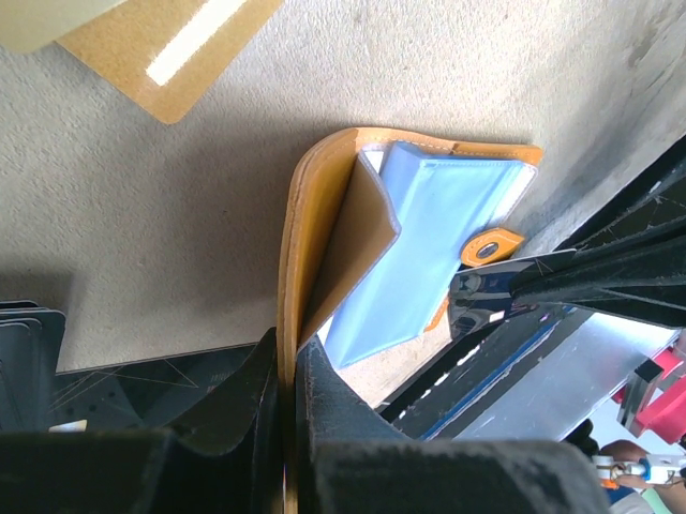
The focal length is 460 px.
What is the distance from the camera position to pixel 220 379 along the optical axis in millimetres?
173

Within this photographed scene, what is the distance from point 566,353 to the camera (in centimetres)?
41.9

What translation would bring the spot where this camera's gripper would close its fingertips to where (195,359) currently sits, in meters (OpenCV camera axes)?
(-0.036, 0.010, 0.011)

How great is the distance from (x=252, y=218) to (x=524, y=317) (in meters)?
0.233

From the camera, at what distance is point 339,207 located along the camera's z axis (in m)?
0.137

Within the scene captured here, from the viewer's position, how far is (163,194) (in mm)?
114

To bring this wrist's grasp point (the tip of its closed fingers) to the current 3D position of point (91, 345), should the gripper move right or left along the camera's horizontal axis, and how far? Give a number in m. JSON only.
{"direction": "left", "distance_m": 0.057}

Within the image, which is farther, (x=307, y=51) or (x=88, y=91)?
(x=307, y=51)

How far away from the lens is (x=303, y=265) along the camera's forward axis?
0.378 feet

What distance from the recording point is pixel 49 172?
9.6cm

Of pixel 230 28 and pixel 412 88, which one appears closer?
pixel 230 28

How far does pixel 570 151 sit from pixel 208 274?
6.92 inches

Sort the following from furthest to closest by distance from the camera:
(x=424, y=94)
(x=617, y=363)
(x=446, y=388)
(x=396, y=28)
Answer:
(x=617, y=363) > (x=446, y=388) > (x=424, y=94) > (x=396, y=28)

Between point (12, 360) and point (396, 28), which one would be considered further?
point (396, 28)

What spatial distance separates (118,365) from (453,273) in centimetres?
13.5

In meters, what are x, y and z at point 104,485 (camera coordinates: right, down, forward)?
(-0.016, 0.015, 0.029)

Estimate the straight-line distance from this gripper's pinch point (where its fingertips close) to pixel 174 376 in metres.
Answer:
0.047

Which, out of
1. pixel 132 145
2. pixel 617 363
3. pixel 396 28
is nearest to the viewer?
pixel 132 145

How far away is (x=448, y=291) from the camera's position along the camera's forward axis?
0.218 metres

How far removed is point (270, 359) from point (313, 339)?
18mm

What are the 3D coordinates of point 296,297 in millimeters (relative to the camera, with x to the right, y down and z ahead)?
(-11, 9, 109)

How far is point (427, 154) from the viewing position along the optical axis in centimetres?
15.2

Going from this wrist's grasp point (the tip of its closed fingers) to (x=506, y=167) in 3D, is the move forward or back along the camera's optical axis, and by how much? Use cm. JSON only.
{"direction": "forward", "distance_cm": 2.3}

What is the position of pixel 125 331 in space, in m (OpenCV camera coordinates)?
(-0.065, 0.022, 0.134)

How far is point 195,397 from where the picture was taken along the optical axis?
17.1cm

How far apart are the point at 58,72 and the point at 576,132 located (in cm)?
20.4
